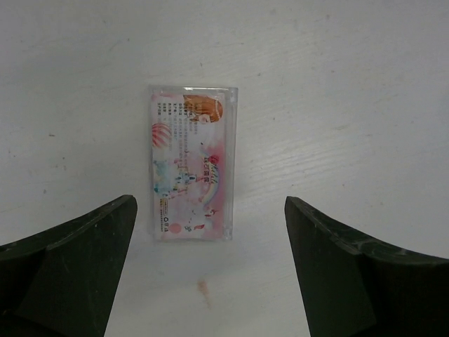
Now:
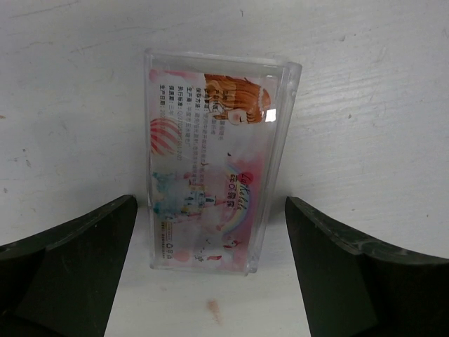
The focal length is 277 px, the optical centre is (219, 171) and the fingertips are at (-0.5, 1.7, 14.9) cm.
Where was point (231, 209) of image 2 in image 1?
[207, 183]
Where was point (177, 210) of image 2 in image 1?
[170, 188]
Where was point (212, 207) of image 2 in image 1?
[194, 183]
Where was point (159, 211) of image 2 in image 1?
[158, 190]
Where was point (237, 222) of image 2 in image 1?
[212, 194]
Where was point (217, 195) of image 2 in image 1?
[196, 174]
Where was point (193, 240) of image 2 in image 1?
[182, 212]
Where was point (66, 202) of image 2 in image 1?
[89, 197]
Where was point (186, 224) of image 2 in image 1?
[177, 199]
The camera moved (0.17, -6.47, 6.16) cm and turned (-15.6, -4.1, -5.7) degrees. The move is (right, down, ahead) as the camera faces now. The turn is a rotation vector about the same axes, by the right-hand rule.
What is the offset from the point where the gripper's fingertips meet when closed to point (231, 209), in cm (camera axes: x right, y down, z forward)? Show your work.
Match in image 1: (207, 183)
Lens distortion: small
Without the rotation = (207, 183) rotated by (15.6, 4.1, 5.7) degrees = (230, 106)
Parallax in y = 106 − 209 = -103 px
Pixels from centre = 106 − 171 = -65 px
Depth = (focal length × move down − pixels from centre × move ahead) / parallax = (277 × (-6.47) − (-65) × 6.16) / (-103) = (-1792.19 − (-400.4)) / (-103) = -1391.79 / (-103) = 13.5 cm
Right of the camera = (x − centre x) × depth / focal length = (231 − 219) × 13.5 / 277 = 0.6 cm
Down from the camera = (y − centre y) × depth / focal length = (209 − 171) × 13.5 / 277 = 1.9 cm
From the fingertips = (right, down, depth) − fingertips = (0.6, 1.9, 13.5) − (-0.5, 1.7, 14.9) = (1.1, 0.2, -1.4) cm
Between the fingers? yes
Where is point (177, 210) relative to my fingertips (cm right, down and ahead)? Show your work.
Match in image 1: (170, 188)
Lens distortion: small
Without the rotation = (170, 188) rotated by (15.6, 4.1, 5.7) degrees = (192, 108)
Parallax in y = 108 − 210 = -102 px
Pixels from centre = 108 − 171 = -63 px
Depth = (focal length × move down − pixels from centre × move ahead) / parallax = (277 × (-6.47) − (-63) × 6.16) / (-102) = (-1792.19 − (-388.08)) / (-102) = -1404.11 / (-102) = 13.8 cm
Right of the camera = (x − centre x) × depth / focal length = (177 − 219) × 13.8 / 277 = -2.1 cm
Down from the camera = (y − centre y) × depth / focal length = (210 − 171) × 13.8 / 277 = 1.9 cm
From the fingertips = (right, down, depth) − fingertips = (-2.1, 1.9, 13.8) − (-0.5, 1.7, 14.9) = (-1.6, 0.2, -1.1) cm
Between the fingers? yes
